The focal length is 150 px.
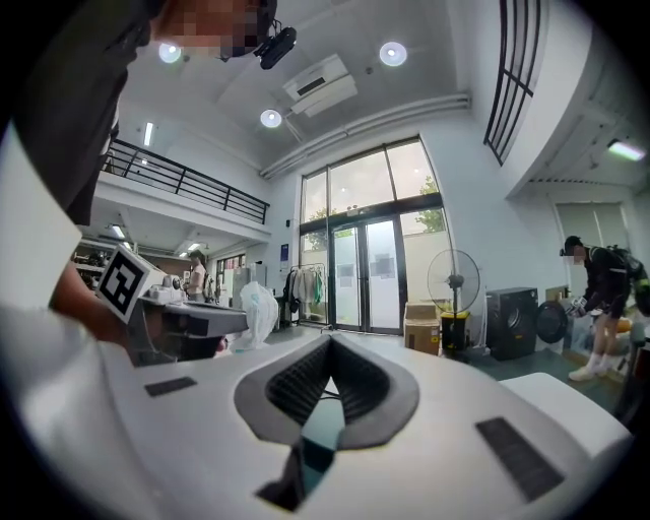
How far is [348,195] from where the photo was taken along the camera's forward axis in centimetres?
375.6

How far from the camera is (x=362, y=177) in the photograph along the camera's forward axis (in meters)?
3.64

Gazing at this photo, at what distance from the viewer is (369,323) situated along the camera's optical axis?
3.06m

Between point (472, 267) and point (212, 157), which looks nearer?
point (472, 267)

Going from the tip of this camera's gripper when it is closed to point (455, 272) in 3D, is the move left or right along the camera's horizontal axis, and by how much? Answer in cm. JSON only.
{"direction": "right", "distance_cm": 160.8}

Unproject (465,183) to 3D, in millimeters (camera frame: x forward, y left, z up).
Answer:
(2190, -2571, 1434)

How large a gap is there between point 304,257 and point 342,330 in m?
2.14

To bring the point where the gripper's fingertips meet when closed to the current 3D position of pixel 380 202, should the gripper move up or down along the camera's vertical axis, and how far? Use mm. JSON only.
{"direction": "up", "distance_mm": 1325}

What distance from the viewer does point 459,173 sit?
2.25 metres

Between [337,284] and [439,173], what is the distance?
327.9 centimetres

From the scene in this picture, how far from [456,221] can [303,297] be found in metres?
3.39

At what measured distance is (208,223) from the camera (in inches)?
120.70

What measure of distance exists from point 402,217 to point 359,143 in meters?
2.34

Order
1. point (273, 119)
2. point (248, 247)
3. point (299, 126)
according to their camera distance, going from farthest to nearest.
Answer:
point (248, 247), point (299, 126), point (273, 119)

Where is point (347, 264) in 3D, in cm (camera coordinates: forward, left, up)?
(349.9, -39.2, -14.2)

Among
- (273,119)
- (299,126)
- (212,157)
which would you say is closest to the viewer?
(273,119)

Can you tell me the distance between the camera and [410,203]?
9.511ft

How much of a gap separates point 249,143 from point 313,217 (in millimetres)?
3468

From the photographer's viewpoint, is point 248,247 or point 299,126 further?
point 248,247

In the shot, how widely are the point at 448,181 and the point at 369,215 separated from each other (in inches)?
71.04

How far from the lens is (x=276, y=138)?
4.19 meters

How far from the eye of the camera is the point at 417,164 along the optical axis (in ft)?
9.67

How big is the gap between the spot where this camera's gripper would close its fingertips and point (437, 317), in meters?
2.67

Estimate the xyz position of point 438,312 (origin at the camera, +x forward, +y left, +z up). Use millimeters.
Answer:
(2168, -1780, -895)

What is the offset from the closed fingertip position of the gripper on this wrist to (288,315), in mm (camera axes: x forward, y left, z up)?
(3530, 1040, -1374)

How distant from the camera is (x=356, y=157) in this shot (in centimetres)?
378.5
